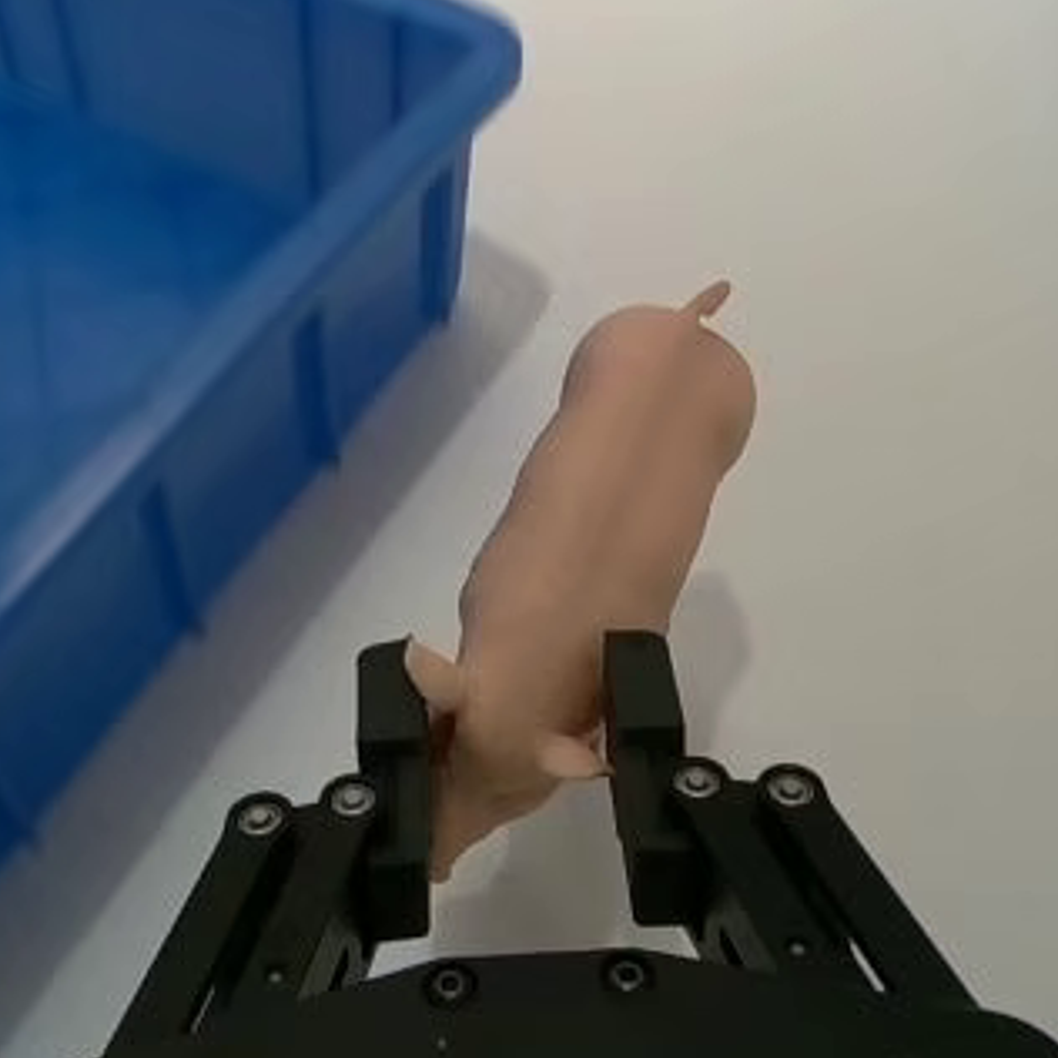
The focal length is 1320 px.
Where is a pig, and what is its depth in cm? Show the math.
Location: (590, 550)
Edge pixels: (487, 539), (669, 618)
Apparent size = √((669 − 487)² + (618 − 539)²) = 198 px
Physical size ≈ 2.7 cm
Depth = focal length × physical size ÷ apparent size = 1320 × 2.7 ÷ 198 = 18.0 cm
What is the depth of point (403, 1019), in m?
0.11
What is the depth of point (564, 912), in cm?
22.2
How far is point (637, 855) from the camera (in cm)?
14.9
